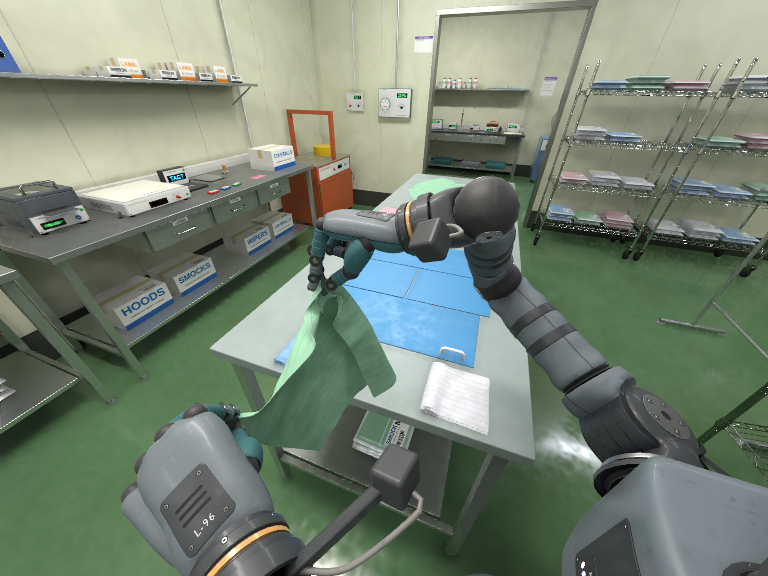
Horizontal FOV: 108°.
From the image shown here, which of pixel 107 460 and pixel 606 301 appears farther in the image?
pixel 606 301

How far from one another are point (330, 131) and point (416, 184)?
161.5 cm

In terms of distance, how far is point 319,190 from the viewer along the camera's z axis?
3.23 meters

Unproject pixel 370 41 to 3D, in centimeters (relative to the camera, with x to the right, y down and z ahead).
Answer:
(-15.7, -286.6, 327.5)

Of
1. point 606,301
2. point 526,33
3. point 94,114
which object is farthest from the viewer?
point 526,33

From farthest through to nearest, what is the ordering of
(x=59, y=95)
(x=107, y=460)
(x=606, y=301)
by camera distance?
(x=606, y=301)
(x=59, y=95)
(x=107, y=460)

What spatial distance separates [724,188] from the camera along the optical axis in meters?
2.60

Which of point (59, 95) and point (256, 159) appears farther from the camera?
point (256, 159)

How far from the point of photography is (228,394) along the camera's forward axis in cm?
163.0

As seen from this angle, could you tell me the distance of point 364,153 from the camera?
398.5 centimetres

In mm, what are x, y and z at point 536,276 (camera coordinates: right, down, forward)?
(1488, -112, 2749)

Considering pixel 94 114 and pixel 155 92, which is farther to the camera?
pixel 155 92

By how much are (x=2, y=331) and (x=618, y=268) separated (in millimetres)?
4714

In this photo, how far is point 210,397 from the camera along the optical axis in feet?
5.29

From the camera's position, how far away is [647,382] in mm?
1743

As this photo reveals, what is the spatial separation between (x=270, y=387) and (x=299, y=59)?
3.69 m

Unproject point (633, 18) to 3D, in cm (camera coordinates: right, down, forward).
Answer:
(223.8, -241.7, 252.7)

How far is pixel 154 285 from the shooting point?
1879 millimetres

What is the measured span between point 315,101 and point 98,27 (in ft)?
7.87

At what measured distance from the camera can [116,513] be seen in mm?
1165

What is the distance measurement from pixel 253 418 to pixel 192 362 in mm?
1830

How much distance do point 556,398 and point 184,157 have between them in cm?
322.7

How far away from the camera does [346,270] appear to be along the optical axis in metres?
0.34
